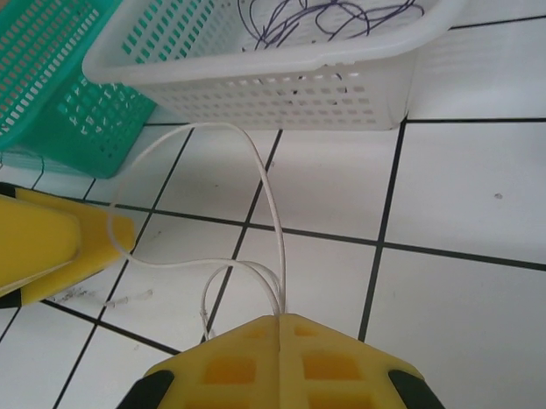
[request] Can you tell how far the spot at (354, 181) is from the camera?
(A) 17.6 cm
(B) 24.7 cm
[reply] B
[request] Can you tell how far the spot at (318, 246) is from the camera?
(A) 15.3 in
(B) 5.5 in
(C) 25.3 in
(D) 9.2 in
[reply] D
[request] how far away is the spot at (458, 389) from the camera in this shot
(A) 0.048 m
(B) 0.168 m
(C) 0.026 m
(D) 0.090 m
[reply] B
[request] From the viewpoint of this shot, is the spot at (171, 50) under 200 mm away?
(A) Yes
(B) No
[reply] B
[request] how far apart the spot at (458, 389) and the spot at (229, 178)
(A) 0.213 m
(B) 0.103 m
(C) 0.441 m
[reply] A
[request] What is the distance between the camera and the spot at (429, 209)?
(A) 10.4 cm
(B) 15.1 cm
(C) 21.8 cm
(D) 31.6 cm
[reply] C
